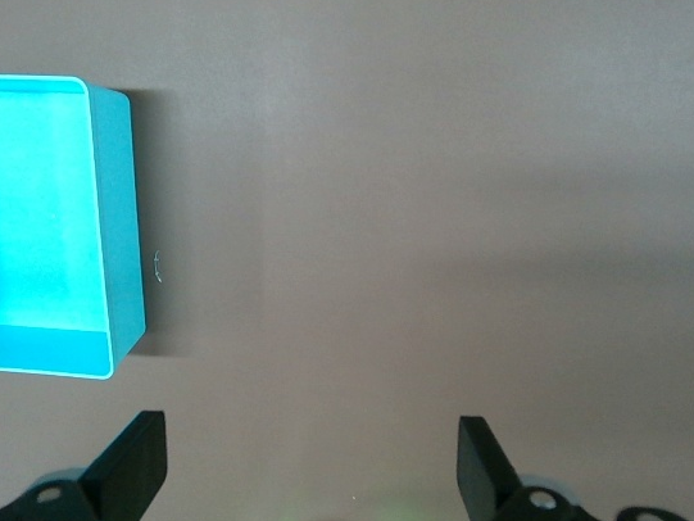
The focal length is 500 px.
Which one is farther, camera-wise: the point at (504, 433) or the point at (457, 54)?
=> Between the point at (504, 433) and the point at (457, 54), the more distant from the lens is the point at (504, 433).
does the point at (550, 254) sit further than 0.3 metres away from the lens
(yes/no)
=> yes
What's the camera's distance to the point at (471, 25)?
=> Looking through the camera, the point at (471, 25) is about 0.533 metres away.
